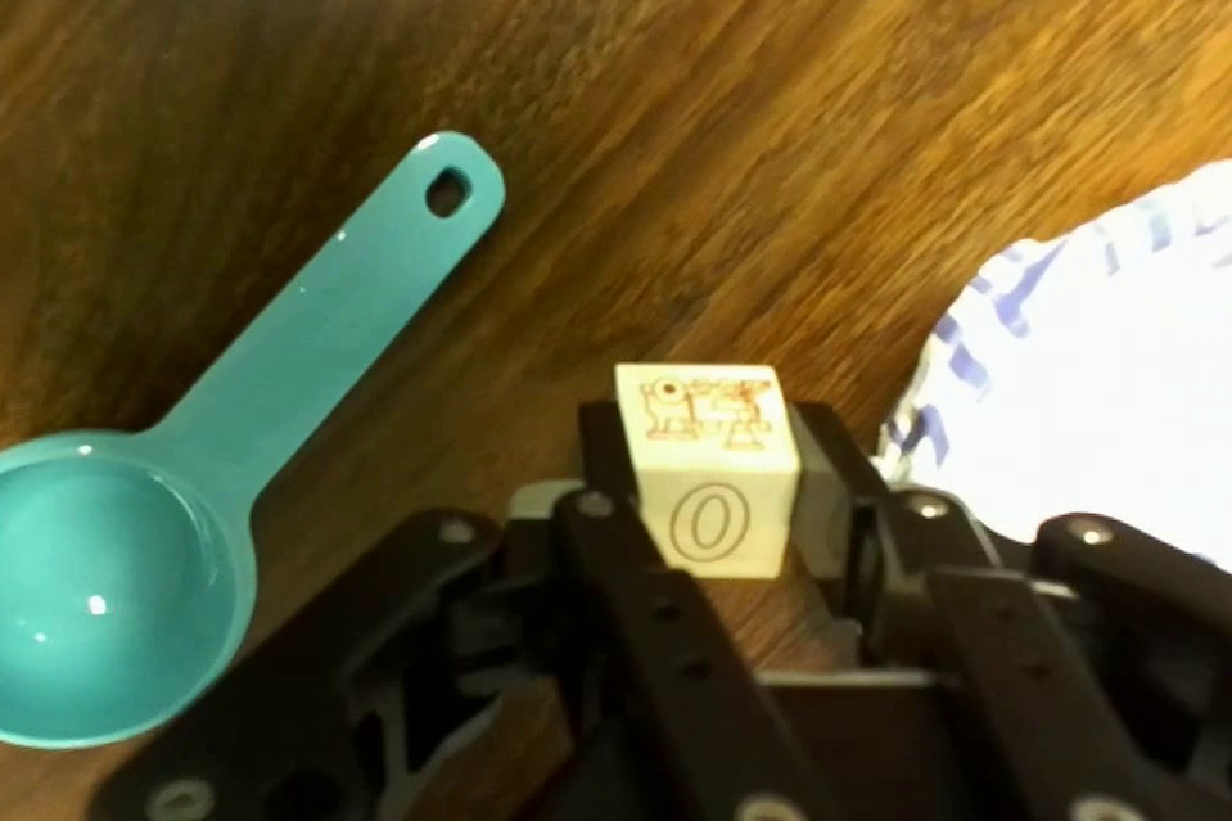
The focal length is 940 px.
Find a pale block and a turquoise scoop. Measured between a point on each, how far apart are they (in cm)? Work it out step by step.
Pale block: pixel (704, 411), depth ≈ 16.1 cm
Turquoise scoop: pixel (70, 572), depth ≈ 19.0 cm
Gap across the image ≈ 12.7 cm
Depth gap = 19.0 − 16.1 = 2.9 cm
Total distance = √(gap across the image² + depth gap²) = √(12.7² + 2.9²) = 13.0 cm
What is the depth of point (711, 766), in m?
0.074
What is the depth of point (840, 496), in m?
0.138
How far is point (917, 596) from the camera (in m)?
0.105
